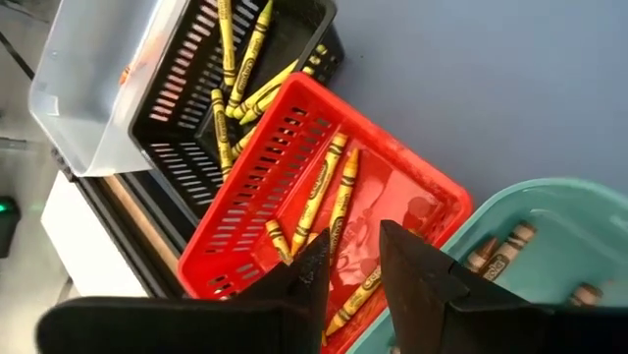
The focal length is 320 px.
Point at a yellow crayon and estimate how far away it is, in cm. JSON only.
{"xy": [335, 150], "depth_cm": 20.7}
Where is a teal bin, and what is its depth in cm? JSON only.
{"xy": [574, 254], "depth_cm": 14.9}
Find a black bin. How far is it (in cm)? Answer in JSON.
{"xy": [173, 134], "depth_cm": 26.3}
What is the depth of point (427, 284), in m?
0.065
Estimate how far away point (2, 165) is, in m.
2.542
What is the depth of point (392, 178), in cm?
19.5
